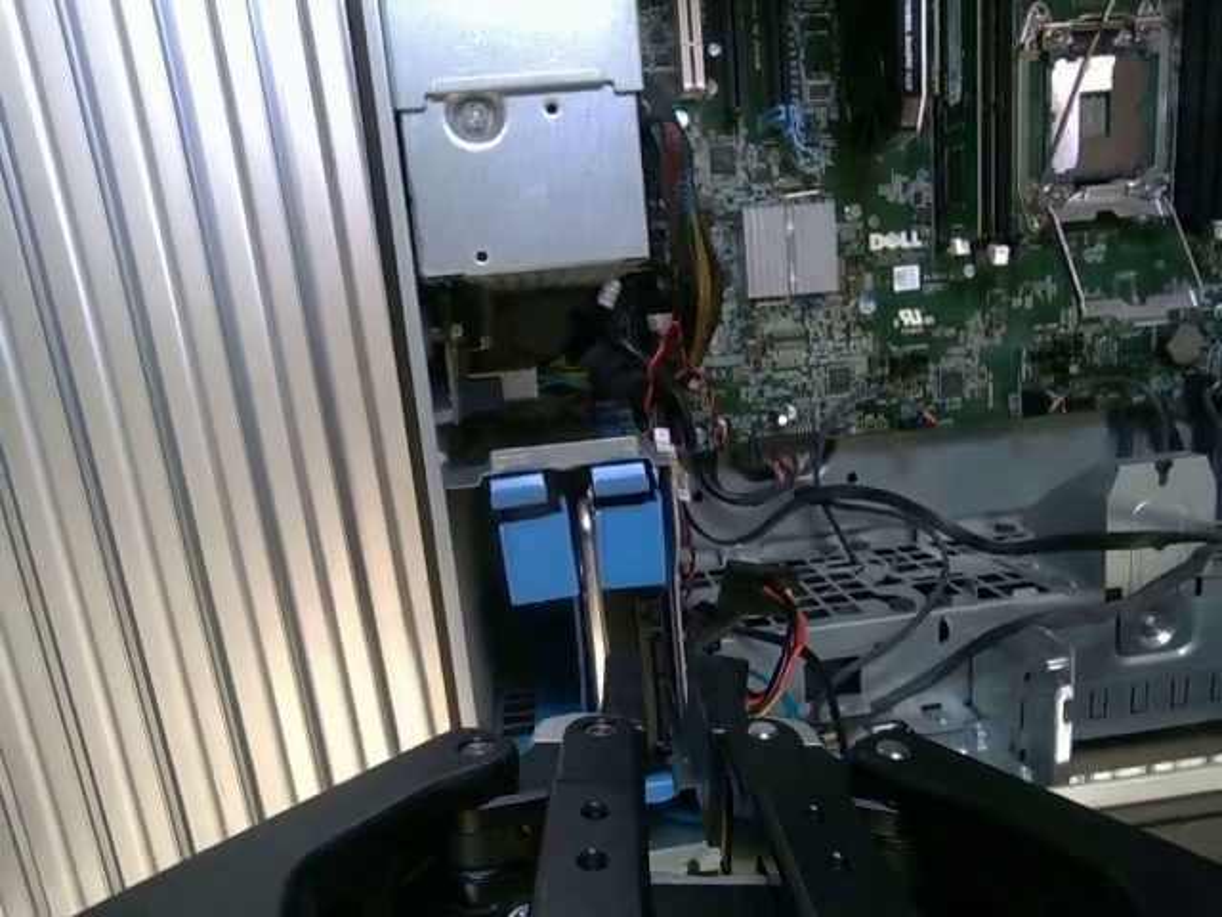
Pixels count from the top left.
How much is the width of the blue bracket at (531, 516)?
0.021 meters
